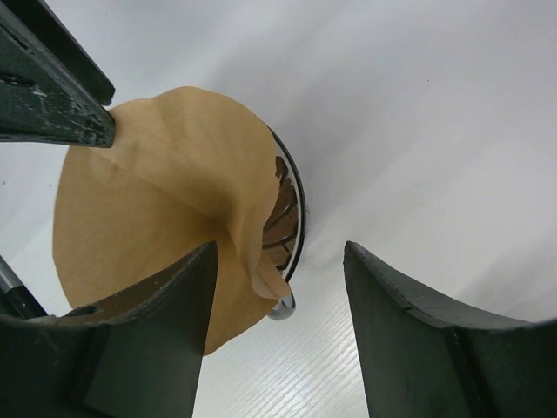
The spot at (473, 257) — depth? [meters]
0.290 m
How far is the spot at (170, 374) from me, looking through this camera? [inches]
3.4 in
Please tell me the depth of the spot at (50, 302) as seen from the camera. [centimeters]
32.7 cm
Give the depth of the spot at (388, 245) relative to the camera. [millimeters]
298 mm
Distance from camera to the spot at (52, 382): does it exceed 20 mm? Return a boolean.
true
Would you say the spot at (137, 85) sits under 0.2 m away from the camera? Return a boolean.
false
